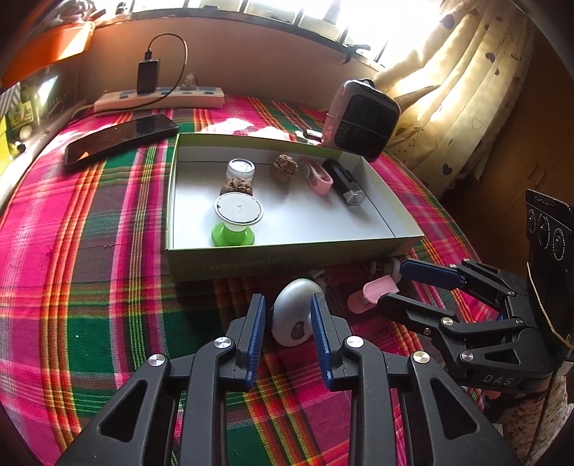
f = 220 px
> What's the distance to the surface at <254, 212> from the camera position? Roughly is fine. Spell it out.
six inches
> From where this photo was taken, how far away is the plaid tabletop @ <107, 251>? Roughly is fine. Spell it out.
five inches
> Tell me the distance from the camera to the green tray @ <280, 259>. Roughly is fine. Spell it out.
six inches
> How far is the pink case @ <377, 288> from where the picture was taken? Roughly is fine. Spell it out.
six inches
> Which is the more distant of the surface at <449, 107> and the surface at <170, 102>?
the surface at <449, 107>
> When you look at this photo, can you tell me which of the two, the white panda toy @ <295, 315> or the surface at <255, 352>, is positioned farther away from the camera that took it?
the white panda toy @ <295, 315>
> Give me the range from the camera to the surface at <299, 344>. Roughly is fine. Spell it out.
five inches
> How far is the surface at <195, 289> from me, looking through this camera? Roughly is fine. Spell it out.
five inches
